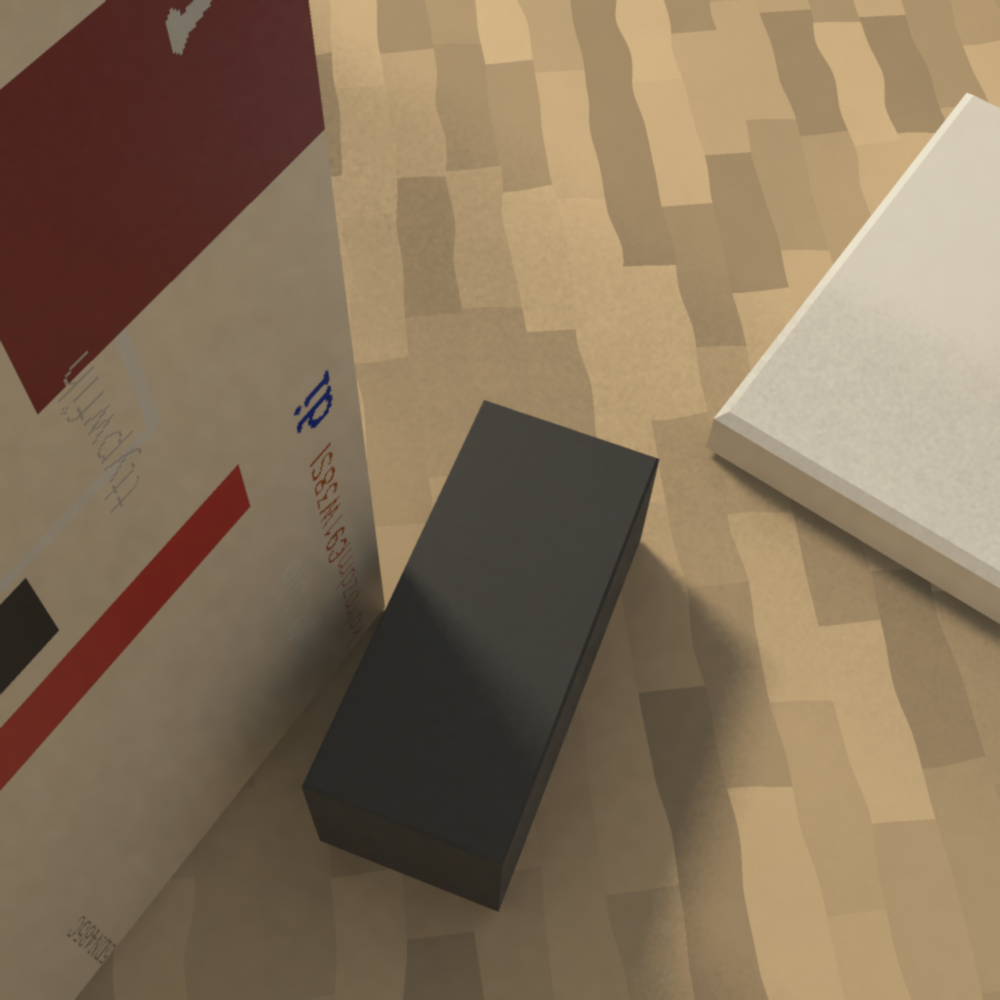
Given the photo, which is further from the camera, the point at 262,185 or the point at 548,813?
the point at 548,813

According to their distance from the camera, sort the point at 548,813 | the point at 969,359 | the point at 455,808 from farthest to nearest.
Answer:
1. the point at 969,359
2. the point at 548,813
3. the point at 455,808

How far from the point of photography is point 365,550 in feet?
0.796

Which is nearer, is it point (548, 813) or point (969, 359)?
point (548, 813)

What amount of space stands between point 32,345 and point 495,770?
11.6 centimetres

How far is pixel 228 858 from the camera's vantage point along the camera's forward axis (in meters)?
0.246

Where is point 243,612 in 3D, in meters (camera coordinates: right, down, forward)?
(-0.039, 0.017, 0.210)

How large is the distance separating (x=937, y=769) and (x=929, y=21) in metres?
0.200

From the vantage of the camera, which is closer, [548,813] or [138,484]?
[138,484]

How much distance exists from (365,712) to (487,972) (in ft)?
0.170

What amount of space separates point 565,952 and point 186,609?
96 millimetres

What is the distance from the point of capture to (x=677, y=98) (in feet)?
1.111

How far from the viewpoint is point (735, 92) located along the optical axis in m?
0.340

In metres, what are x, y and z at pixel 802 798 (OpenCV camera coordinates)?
(0.055, 0.055, 0.253)

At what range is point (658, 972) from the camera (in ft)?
0.781

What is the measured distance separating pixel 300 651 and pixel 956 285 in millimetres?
159

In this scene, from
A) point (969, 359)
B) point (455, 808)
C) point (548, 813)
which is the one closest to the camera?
point (455, 808)

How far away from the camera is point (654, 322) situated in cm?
30.5

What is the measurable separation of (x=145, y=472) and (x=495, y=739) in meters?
0.085

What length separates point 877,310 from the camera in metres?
0.289

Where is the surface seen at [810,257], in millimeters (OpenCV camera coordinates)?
(71, -55, 315)

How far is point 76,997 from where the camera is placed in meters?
0.234

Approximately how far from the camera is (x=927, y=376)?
0.281 m
